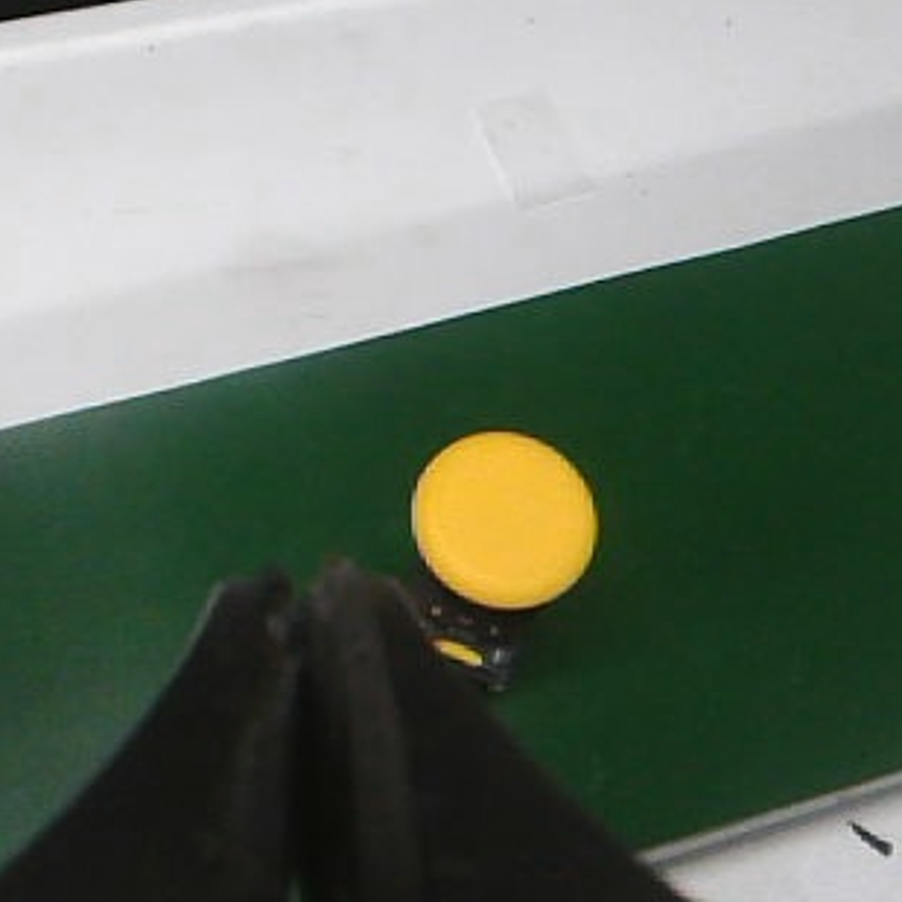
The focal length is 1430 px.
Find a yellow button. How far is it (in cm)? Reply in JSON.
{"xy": [506, 521], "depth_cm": 29.9}
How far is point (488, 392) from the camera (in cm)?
38.7
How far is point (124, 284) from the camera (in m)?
0.47
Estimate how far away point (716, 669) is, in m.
0.35
